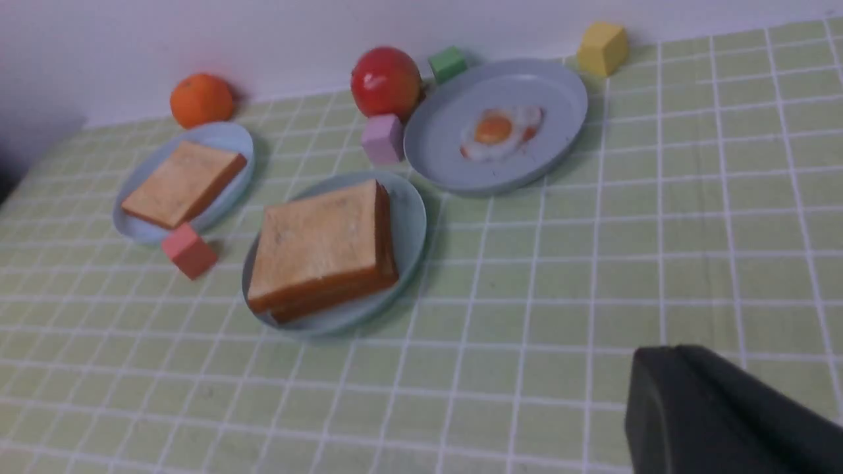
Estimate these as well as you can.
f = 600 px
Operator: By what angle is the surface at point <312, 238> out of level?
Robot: 2 degrees.
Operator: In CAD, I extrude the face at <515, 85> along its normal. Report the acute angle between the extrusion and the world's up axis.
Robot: 8 degrees.
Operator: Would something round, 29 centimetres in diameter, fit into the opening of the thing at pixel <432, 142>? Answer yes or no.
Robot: No.
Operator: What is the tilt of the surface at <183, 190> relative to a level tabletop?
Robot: 0 degrees.
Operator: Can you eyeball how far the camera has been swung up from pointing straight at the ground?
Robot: 46 degrees.
